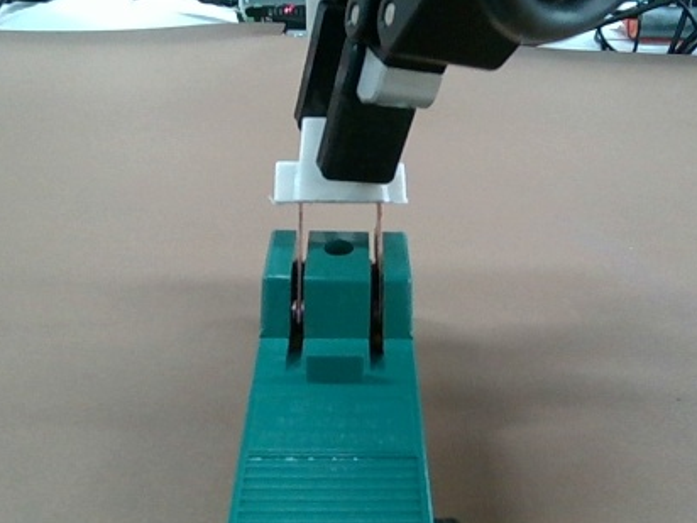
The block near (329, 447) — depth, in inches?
Around 5.7 inches.
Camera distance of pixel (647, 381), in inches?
Around 8.2 inches.
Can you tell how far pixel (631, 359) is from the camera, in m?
Around 0.217 meters.
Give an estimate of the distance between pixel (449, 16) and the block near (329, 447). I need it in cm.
Around 9.4 centimeters.
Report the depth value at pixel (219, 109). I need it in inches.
Around 16.4 inches.
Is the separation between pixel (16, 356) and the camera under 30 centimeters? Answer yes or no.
Yes.
